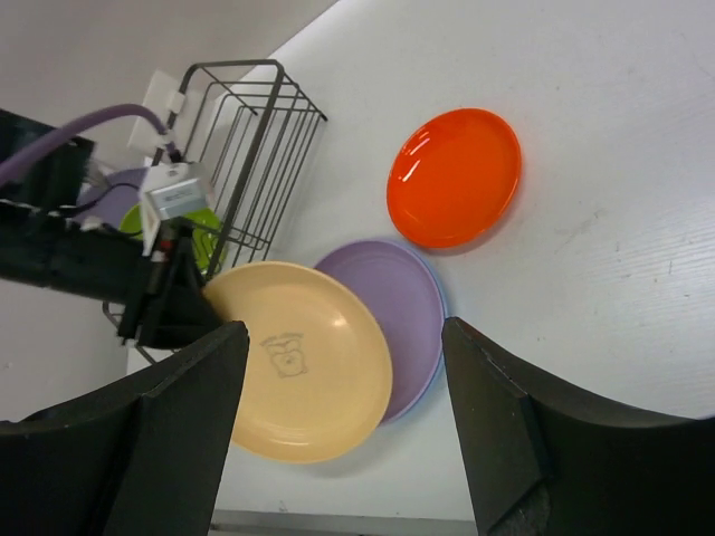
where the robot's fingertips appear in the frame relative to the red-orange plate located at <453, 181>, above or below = below
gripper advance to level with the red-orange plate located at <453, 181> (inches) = 11.1
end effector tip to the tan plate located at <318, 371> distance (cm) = 27.1
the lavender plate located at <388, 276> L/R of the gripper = right
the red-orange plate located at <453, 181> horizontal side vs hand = right
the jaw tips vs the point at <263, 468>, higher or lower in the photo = higher
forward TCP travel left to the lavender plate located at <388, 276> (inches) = 8.4
